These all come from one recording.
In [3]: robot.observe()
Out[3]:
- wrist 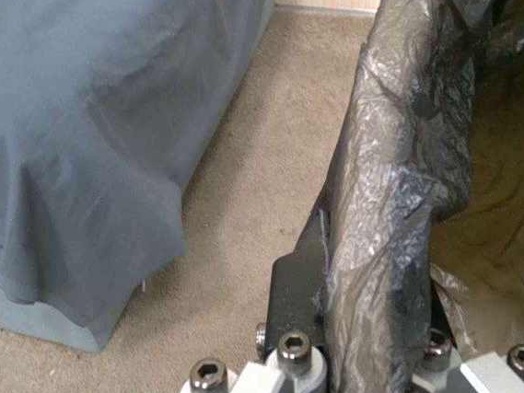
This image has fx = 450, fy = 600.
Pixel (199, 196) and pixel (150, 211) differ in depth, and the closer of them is pixel (150, 211).
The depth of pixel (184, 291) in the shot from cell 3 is 62.2 cm.
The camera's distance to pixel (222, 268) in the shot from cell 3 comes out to 63.7 cm.
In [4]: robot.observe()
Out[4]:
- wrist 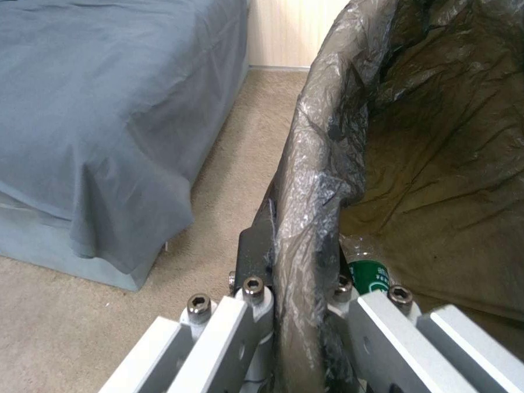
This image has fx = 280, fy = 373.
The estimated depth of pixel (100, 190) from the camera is 34.6 cm.
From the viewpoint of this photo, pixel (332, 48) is 13.4 cm away.
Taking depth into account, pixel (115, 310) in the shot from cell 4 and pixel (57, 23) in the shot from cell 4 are 44.4 cm apart.
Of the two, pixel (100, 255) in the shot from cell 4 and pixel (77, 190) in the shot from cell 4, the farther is pixel (100, 255) in the shot from cell 4.
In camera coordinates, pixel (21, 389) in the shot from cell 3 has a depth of 56.2 cm.
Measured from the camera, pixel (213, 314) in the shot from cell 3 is 59.5 cm away.
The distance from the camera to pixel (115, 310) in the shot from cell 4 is 51.6 cm.
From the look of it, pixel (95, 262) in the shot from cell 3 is 44.0 cm from the camera.
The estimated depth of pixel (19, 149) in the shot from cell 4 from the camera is 32.8 cm.
